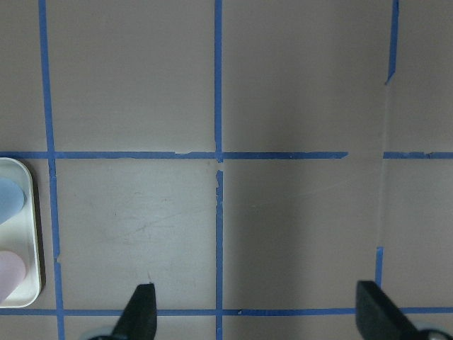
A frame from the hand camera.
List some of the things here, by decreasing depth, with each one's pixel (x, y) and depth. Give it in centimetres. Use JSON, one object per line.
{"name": "white tray", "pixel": [18, 235], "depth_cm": 48.0}
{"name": "light pink cup", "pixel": [13, 270], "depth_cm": 46.4}
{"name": "light blue cup", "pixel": [12, 197], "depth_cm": 44.1}

